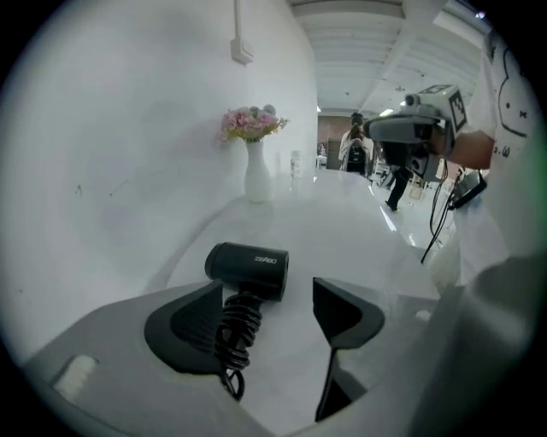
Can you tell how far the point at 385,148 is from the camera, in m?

0.162

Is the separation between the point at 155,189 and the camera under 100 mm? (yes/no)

no

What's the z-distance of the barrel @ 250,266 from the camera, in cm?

15.9

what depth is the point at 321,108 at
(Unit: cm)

429.0

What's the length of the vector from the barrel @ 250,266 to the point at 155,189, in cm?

28.0

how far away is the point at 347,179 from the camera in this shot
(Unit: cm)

69.4

